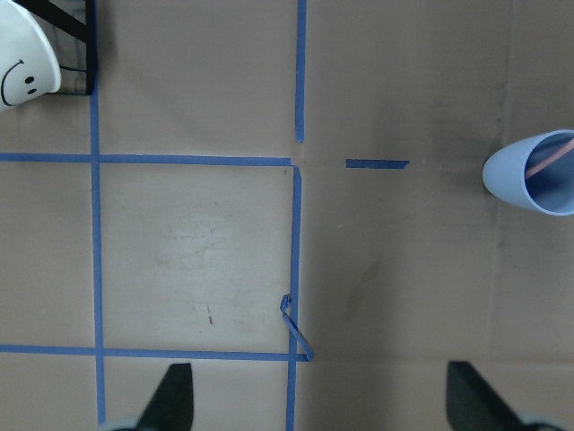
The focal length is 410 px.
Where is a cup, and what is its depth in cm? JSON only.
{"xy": [538, 175], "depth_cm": 46.7}
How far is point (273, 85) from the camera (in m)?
0.478
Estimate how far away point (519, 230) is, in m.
0.490
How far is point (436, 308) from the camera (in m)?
0.502
